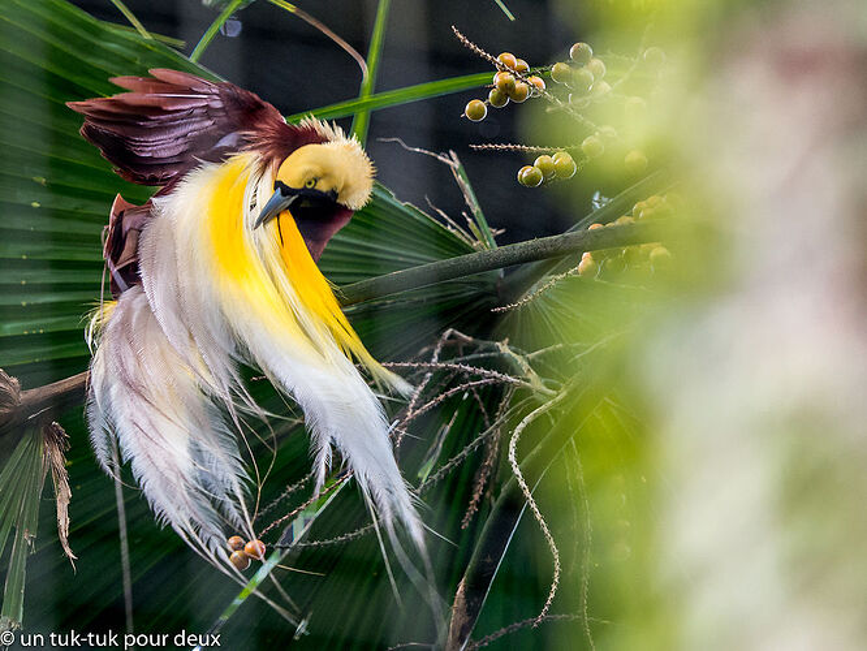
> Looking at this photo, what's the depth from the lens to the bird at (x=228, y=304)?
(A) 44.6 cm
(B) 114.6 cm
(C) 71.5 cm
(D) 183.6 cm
(C)
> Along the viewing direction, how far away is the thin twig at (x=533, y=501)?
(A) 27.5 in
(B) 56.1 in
(A)
